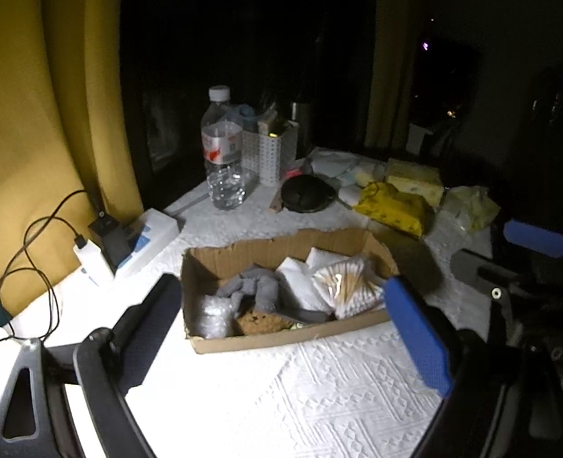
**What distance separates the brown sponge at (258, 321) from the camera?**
12.0 inches

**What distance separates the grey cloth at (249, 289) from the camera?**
13.2 inches

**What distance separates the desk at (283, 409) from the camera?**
10.1 inches

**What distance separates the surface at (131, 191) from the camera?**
15.1 inches

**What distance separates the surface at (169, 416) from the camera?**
9.1 inches

